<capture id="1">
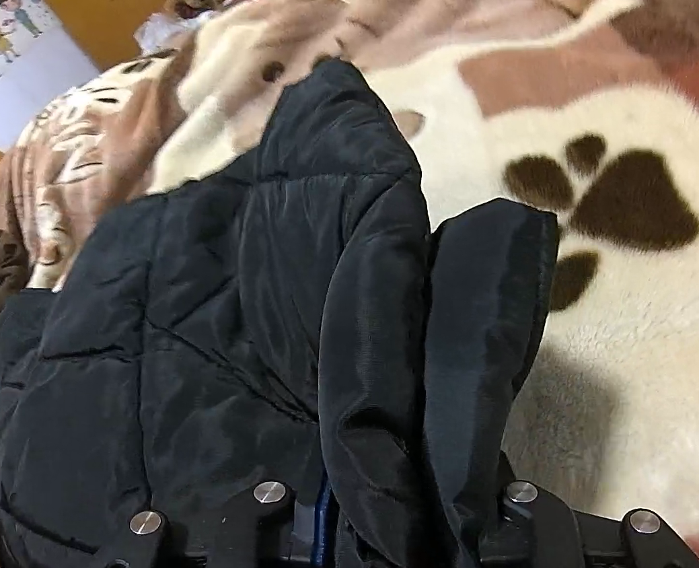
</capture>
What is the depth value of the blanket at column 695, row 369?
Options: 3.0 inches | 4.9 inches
4.9 inches
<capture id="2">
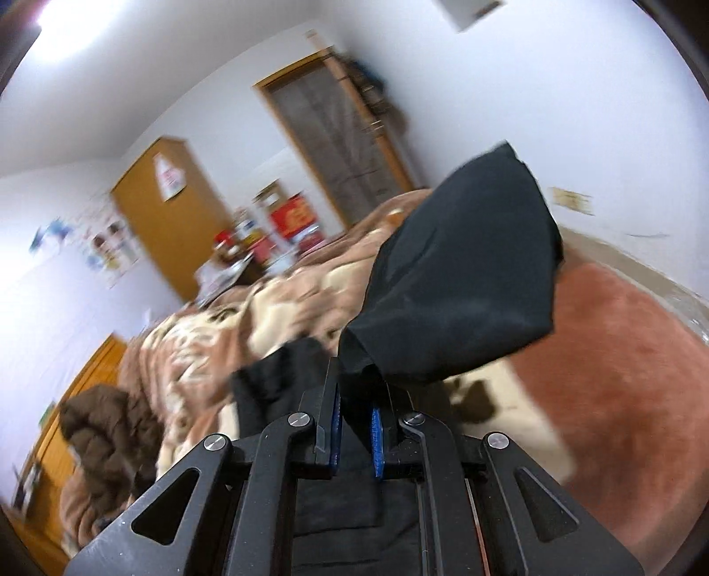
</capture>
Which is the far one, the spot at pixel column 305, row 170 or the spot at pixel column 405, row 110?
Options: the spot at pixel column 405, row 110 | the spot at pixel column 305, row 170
the spot at pixel column 305, row 170
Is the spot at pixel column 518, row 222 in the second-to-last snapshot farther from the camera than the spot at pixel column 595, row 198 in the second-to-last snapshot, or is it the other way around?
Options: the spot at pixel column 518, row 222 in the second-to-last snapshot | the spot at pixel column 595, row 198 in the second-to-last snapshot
the spot at pixel column 595, row 198 in the second-to-last snapshot
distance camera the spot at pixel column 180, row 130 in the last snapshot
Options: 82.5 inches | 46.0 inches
82.5 inches
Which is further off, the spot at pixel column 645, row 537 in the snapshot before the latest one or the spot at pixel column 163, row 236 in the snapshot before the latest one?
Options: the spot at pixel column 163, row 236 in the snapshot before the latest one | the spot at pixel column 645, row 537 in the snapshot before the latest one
the spot at pixel column 163, row 236 in the snapshot before the latest one
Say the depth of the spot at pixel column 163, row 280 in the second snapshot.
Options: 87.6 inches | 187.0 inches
87.6 inches
